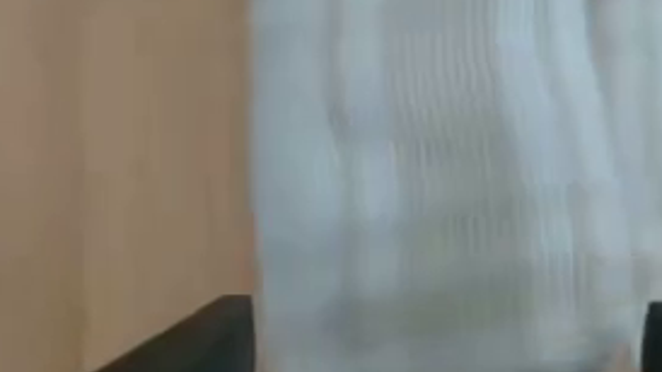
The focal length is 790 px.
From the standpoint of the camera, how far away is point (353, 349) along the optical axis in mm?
144

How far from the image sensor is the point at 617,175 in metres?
0.17

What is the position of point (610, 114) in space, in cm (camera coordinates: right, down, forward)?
(6.2, -1.6, 17.1)

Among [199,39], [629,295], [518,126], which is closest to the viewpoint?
[518,126]

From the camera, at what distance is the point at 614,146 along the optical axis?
0.556 ft

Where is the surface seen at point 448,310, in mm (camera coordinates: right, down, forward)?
(21, 22, 139)

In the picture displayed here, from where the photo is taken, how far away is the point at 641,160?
168 mm

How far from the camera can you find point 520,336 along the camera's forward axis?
134 mm

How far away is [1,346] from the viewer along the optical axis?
0.19 metres

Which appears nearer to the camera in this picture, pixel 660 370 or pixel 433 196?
pixel 660 370

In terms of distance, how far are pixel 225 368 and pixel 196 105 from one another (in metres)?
0.11

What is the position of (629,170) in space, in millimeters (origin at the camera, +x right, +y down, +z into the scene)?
(65, -3, 168)

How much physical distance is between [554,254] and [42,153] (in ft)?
0.41

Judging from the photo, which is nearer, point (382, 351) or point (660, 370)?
point (660, 370)

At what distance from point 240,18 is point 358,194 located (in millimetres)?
68

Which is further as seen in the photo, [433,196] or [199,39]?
[199,39]

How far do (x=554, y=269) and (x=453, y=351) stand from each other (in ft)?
0.07

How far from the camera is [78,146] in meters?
0.20

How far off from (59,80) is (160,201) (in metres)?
0.04

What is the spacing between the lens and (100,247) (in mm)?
189

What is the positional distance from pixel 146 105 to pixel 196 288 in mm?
46

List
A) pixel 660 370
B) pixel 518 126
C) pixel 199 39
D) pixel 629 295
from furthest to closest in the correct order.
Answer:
pixel 199 39, pixel 629 295, pixel 518 126, pixel 660 370

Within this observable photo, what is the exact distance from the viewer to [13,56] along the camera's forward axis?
202mm
